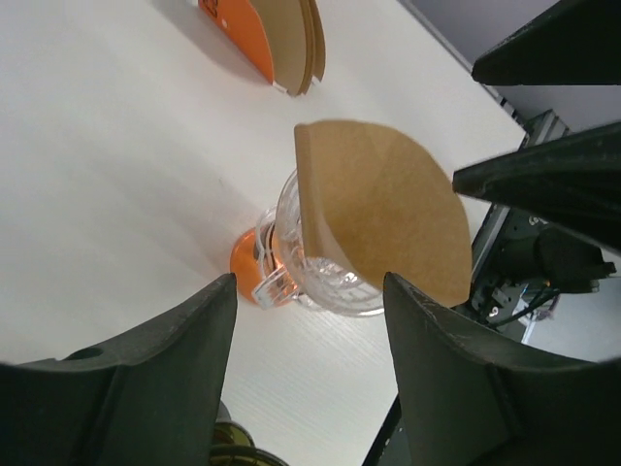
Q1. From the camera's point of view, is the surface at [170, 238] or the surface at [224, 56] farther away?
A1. surface at [224, 56]

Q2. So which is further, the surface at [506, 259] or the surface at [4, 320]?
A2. surface at [506, 259]

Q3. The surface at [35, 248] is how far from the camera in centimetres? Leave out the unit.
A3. 34.0

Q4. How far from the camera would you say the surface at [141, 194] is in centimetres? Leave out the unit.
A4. 38.3

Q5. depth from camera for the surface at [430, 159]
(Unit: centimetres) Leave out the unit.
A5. 21.8

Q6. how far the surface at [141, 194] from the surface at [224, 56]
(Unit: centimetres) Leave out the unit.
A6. 19.5

